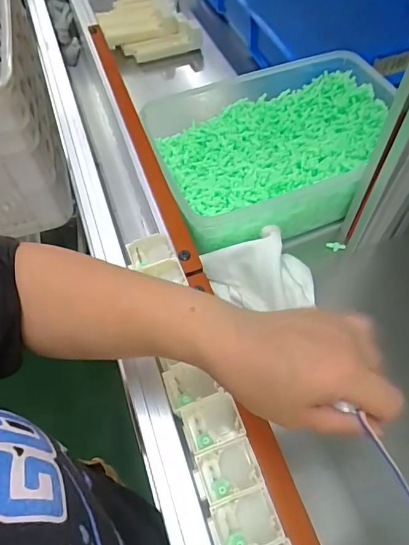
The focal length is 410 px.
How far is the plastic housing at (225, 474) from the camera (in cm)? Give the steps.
Edge pixels: (202, 481), (255, 459)
Physical size ≈ 4.4 cm
Apparent size = √((255 - 202)² + (481 - 459)²) = 57 px
Distance from the camera = focal length · physical size / apparent size = 410 · 4.4 / 57 = 31.6 cm
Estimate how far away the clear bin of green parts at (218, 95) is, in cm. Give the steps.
Edge pixels: (155, 156), (395, 88)
Physical size ≈ 36.8 cm
Apparent size = √((395 - 155)² + (156 - 88)²) = 249 px
Distance from the camera = focal length · physical size / apparent size = 410 · 36.8 / 249 = 60.6 cm
